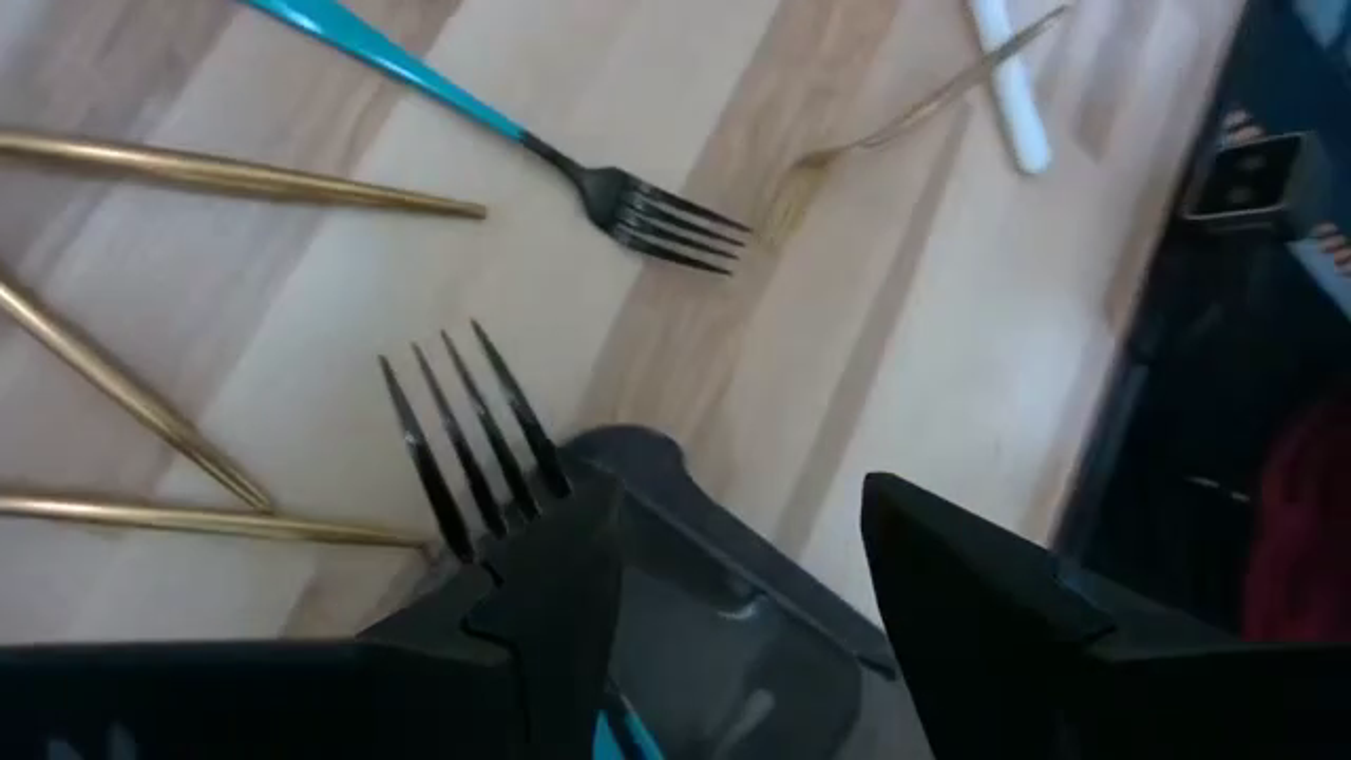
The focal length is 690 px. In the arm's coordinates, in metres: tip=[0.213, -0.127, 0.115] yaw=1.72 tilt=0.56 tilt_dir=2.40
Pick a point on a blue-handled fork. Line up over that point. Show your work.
Blue-handled fork: pixel (501, 448)
Spot straight below the gripper: (548, 444)
Error right in the picture ≈ -0.014 m
Error up in the picture ≈ -0.001 m
Picture right, in the arm's axes = (cos(yaw), sin(yaw)) = (cos(1.72), sin(1.72)) = (-0.149, 0.989)
Picture up, in the arm's axes = (-sin(yaw), cos(yaw)) = (-0.989, -0.149)
Move = error right * picture right + error up * picture up = -0.014 * (-0.149, 0.989) + (-0.001) * (-0.989, -0.149) = (0.003, -0.014) m
Goal = tip + move = (0.213, -0.127) + (0.003, -0.014) = (0.216, -0.141) m
Length of the move = sqrt(0.003^2 + (-0.014)^2) = 0.014 m
Lined up already (within 0.02 m)? 0.014 < 0.02, so yes
